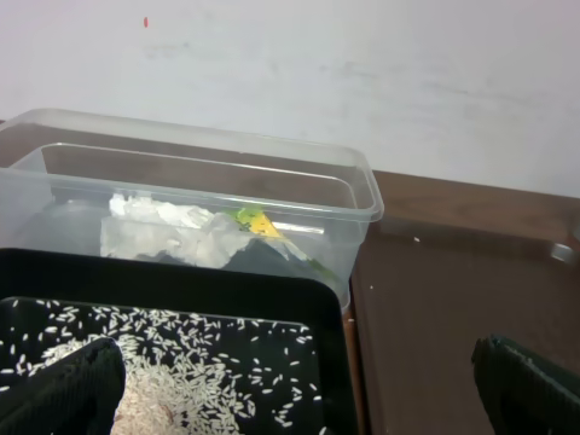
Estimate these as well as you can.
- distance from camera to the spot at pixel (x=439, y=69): 550 mm
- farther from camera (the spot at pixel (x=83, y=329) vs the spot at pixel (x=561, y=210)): the spot at pixel (x=561, y=210)
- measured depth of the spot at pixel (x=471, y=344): 329 mm
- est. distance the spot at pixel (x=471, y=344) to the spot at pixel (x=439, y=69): 391 mm
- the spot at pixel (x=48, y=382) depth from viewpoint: 73 mm
